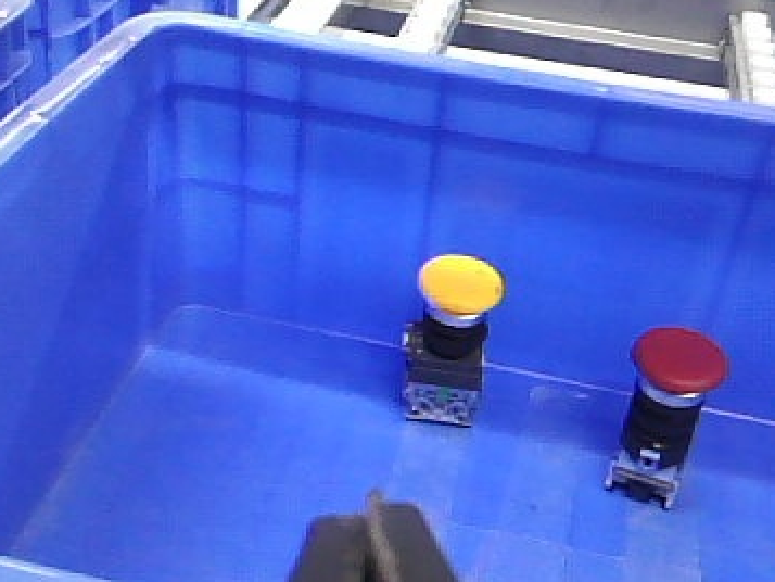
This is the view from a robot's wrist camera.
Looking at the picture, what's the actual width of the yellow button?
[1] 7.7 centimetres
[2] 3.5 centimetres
[2]
